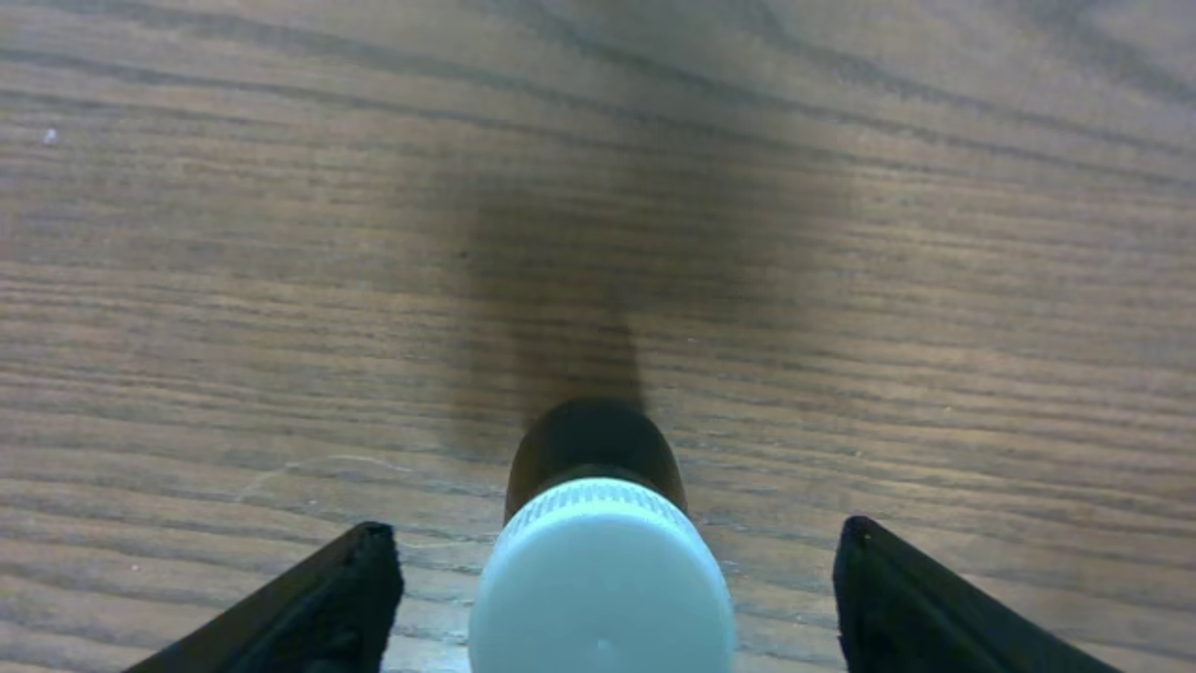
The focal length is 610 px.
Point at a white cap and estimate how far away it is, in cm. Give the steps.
Position in the image: (604, 597)
Edges: (483, 575), (722, 575)
Apparent size = 722 - 483 = 239 px
Physical size ≈ 2.6 cm
Depth = focal length × physical size / apparent size = 610 × 2.6 / 239 = 6.6 cm
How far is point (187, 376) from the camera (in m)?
0.17
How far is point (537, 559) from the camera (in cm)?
6.5
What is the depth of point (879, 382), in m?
0.18
